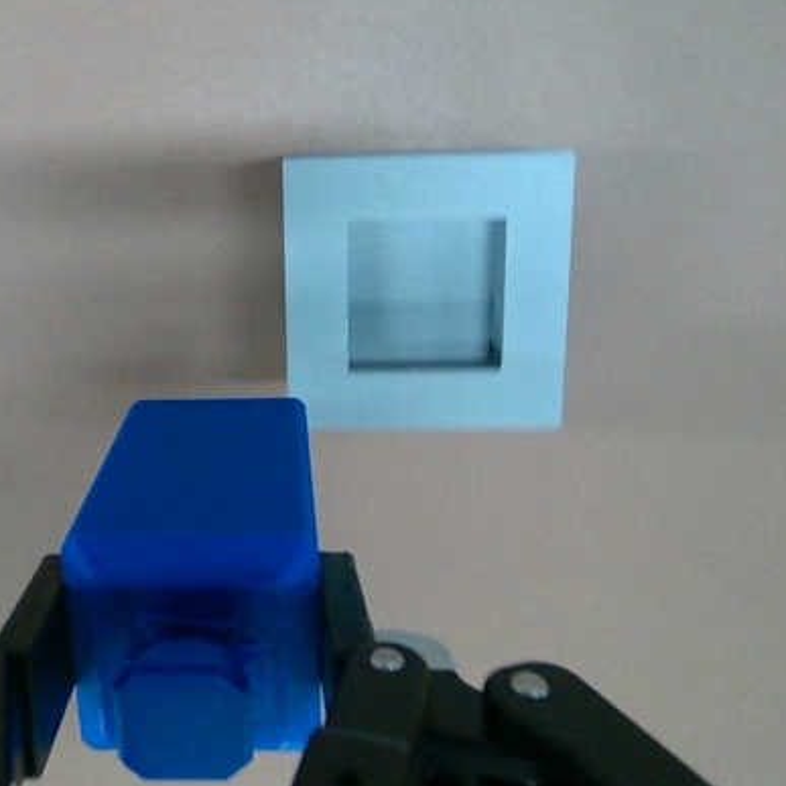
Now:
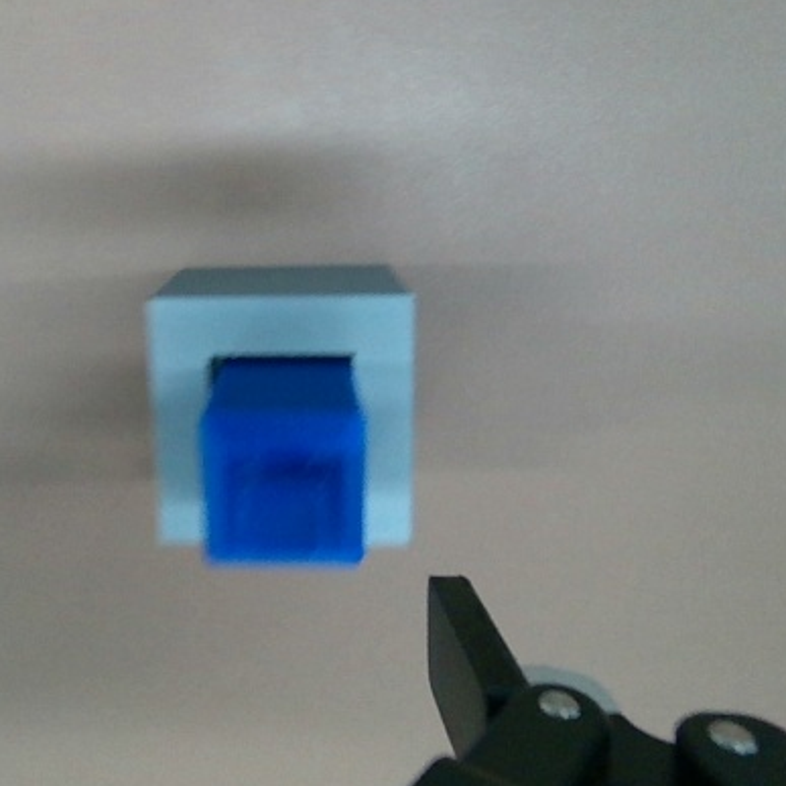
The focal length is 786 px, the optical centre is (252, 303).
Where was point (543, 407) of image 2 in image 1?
[669, 310]
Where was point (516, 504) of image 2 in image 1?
[635, 414]
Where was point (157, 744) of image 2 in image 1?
hidden
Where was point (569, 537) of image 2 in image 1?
[689, 449]
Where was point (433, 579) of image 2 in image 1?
on the gripper
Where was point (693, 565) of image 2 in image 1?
out of view
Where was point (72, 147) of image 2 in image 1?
[174, 20]
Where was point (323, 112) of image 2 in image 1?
out of view
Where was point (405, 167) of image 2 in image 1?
[535, 47]
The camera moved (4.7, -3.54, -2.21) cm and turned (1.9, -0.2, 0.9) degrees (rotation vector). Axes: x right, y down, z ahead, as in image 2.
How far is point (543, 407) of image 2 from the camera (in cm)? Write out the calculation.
In image 1: (669, 310)
Lens distortion: small
Corrected for the turn = (669, 310) rotated by (-1.9, 0.2, -0.9) degrees = (673, 330)
Parallax in x = 673 − 543 = 130 px
Pixels from centre = 673 − 252 = 421 px
Depth = (focal length × move right − pixels from centre × move ahead) / parallax = (786 × 4.7 − 421 × (-2.21)) / 130 = (3694.2 − (-930.41)) / 130 = 4624.61 / 130 = 35.6 cm
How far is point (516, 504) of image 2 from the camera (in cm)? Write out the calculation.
In image 1: (635, 414)
Lens distortion: small
Corrected for the turn = (635, 414) rotated by (-1.9, 0.2, -0.9) degrees = (642, 435)
Parallax in x = 642 − 516 = 126 px
Pixels from centre = 642 − 252 = 390 px
Depth = (focal length × move right − pixels from centre × move ahead) / parallax = (786 × 4.7 − 390 × (-2.21)) / 126 = (3694.2 − (-861.9)) / 126 = 4556.1 / 126 = 36.2 cm
